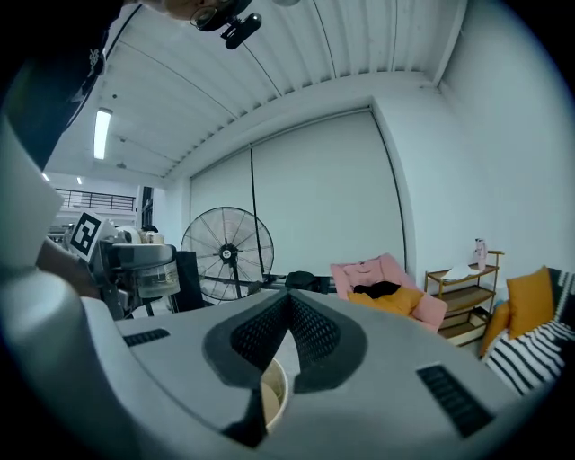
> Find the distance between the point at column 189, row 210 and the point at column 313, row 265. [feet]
9.8
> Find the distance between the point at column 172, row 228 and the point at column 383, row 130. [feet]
14.6
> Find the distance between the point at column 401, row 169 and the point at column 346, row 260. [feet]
3.8
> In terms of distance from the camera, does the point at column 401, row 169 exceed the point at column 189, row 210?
No
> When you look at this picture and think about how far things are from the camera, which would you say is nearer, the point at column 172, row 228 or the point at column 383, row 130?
point at column 383, row 130
